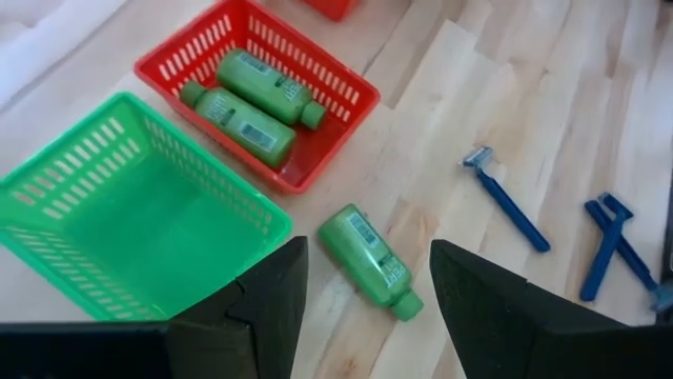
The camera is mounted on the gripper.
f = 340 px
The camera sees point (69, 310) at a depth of 0.229 metres.
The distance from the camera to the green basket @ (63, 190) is 0.234 metres.
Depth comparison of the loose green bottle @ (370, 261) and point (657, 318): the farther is point (657, 318).
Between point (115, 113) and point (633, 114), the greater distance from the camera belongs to point (633, 114).
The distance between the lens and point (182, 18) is 0.309 metres.
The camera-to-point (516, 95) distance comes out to 0.386 metres.
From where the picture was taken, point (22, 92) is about 0.252 metres away.
